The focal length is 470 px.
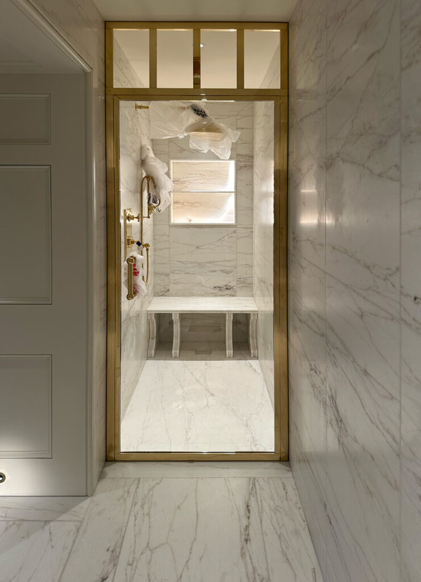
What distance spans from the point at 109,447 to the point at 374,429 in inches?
73.3

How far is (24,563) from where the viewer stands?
1892mm

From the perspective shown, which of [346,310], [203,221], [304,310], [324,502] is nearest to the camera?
[346,310]

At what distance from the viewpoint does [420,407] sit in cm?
96

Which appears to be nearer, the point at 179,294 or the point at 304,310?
the point at 304,310

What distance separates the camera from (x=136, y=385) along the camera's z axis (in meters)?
2.79

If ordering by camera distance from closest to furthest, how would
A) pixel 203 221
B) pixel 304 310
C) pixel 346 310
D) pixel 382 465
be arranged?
1. pixel 382 465
2. pixel 346 310
3. pixel 304 310
4. pixel 203 221

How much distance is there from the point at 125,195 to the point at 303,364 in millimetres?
1334

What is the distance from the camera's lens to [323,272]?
1.81 m

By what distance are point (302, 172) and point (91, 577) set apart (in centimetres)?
192

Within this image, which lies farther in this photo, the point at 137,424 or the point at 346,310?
the point at 137,424

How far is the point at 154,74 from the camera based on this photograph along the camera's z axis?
8.50 ft

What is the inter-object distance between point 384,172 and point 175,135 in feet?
5.40

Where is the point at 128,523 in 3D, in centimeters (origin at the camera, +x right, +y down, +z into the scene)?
(-37, 105, 215)

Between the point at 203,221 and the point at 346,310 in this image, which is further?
the point at 203,221

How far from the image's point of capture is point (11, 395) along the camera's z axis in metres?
2.35

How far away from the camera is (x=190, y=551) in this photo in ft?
6.47

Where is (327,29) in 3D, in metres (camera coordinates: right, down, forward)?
(0.42, -0.94, 1.71)

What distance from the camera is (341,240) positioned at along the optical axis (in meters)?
1.55

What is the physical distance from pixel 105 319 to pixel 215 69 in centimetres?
150

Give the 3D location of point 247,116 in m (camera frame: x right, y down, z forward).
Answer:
(0.20, -0.95, 2.59)

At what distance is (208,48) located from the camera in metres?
2.60

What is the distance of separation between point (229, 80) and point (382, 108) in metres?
1.63
